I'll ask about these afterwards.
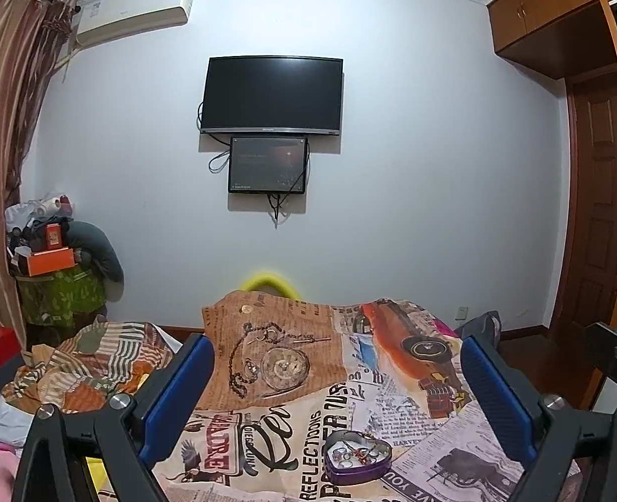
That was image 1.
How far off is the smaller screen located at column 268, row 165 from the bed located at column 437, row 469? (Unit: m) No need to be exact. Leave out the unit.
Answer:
1.4
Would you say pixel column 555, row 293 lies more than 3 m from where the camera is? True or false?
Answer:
False.
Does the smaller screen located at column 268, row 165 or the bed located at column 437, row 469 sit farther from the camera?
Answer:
smaller screen
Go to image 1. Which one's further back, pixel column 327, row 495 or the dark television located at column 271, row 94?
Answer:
dark television located at column 271, row 94
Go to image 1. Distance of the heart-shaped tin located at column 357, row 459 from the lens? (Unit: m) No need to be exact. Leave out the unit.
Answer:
0.4
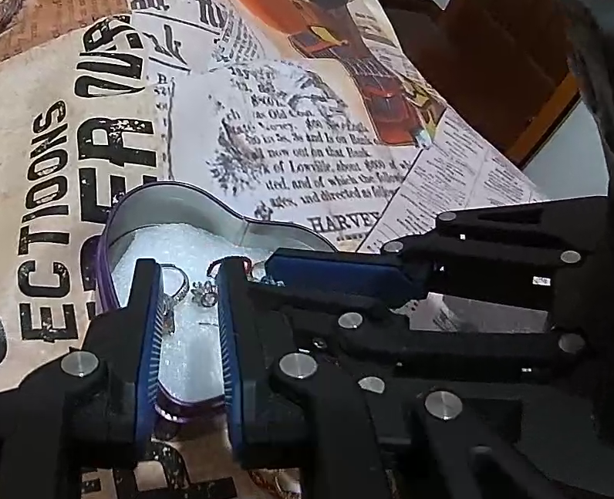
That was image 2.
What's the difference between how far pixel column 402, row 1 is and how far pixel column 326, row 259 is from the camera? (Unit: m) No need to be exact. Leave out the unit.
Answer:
1.8
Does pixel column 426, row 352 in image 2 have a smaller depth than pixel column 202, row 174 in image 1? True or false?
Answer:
True.
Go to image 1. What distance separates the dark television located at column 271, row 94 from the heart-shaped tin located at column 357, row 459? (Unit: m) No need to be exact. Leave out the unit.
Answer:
1.5
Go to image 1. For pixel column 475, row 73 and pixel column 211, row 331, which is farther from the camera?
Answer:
pixel column 475, row 73
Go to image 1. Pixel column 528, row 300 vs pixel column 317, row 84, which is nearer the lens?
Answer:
pixel column 317, row 84
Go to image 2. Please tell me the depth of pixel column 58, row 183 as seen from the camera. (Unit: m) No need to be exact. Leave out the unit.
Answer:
0.2
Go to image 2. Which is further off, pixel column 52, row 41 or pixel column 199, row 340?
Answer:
pixel column 52, row 41
